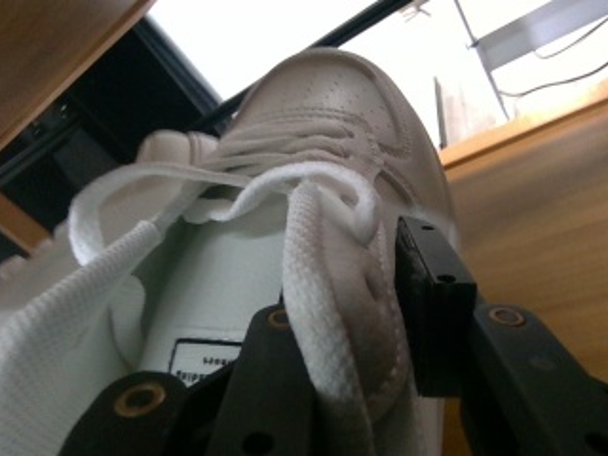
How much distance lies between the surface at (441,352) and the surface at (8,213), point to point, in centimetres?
roughly 40.1 centimeters
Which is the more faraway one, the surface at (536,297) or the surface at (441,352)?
The surface at (536,297) is more distant.
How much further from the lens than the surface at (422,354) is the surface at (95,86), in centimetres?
by 140.8 centimeters
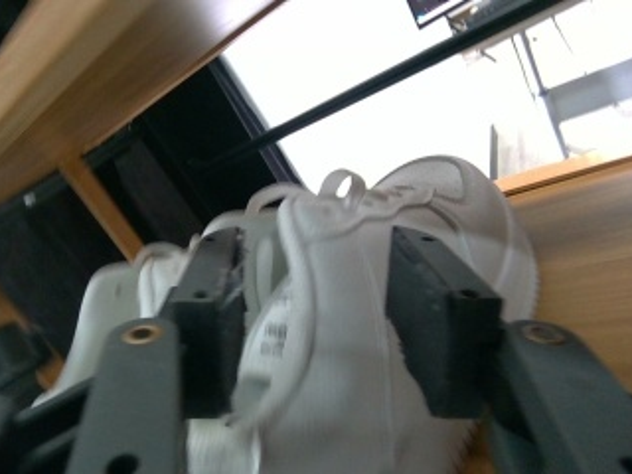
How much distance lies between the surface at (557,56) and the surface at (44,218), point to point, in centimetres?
roughly 180.1 centimeters
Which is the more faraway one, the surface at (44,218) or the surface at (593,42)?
The surface at (593,42) is more distant.
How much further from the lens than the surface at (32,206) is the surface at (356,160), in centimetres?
by 73.6 centimeters
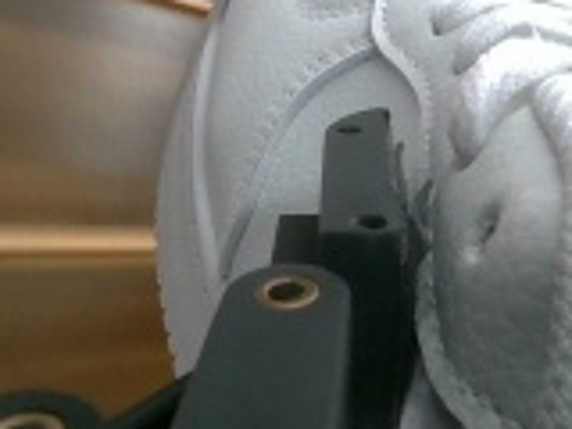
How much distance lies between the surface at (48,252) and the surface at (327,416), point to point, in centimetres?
roughly 48.5 centimeters
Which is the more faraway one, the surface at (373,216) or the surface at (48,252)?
The surface at (48,252) is more distant.
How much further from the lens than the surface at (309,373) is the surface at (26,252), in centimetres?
by 44.5 centimeters
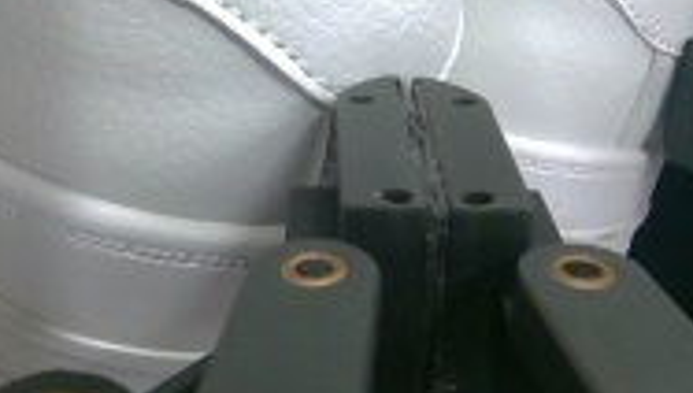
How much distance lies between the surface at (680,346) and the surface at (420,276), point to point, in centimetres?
roughly 2.9 centimeters
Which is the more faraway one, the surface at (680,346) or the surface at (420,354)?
The surface at (420,354) is more distant.
